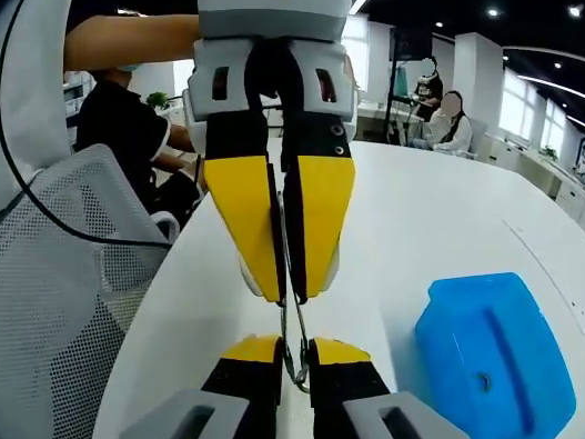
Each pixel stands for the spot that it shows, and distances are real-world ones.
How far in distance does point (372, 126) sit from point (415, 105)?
0.502m

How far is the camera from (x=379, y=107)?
7.116 feet

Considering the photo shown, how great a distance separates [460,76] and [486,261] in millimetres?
4557

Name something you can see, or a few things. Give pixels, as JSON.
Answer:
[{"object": "tweezers", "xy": [295, 327]}]

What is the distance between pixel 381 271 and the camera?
0.763 feet

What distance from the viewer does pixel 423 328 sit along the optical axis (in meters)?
0.154

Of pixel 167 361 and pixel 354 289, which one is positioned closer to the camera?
pixel 167 361

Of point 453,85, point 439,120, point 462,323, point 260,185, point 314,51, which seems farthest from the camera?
point 453,85

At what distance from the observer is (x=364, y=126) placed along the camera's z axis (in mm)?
2174

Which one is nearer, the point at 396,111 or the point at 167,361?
the point at 167,361

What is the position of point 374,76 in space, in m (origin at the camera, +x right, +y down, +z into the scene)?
(1.439, -2.591, 3.458)

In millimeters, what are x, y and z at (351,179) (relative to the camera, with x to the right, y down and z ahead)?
(20, -14, 80)

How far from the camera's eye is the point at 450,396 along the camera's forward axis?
95 millimetres

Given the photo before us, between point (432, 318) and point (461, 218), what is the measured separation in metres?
0.273

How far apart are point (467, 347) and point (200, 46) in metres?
0.292

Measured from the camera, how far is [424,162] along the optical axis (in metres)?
0.571

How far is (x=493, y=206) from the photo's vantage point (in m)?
0.376

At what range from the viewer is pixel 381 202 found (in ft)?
1.180
